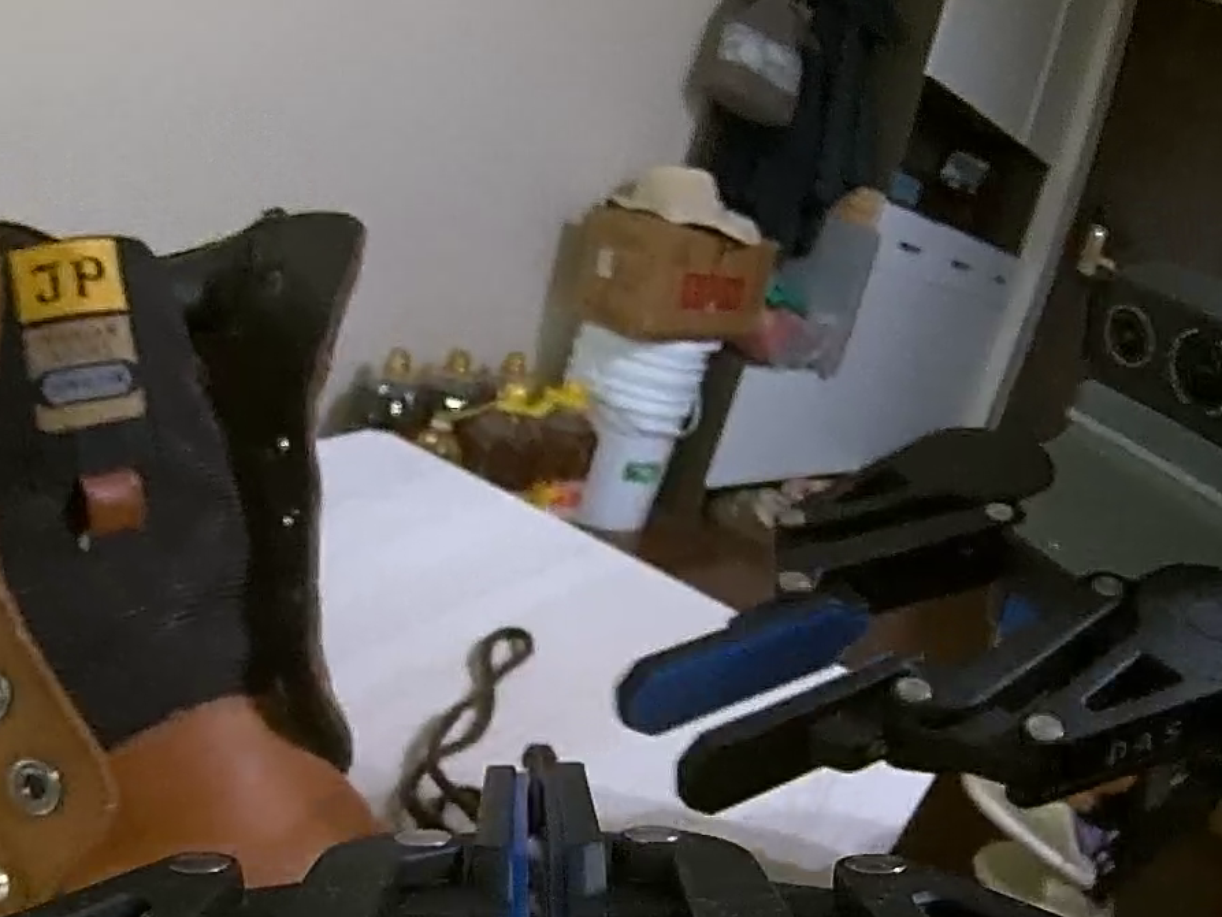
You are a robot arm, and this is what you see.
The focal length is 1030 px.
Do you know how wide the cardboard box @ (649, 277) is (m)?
0.232 metres
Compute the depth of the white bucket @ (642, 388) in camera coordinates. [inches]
81.8 inches
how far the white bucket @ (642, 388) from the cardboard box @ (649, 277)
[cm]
24.0 centimetres
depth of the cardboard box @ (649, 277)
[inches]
76.7 inches
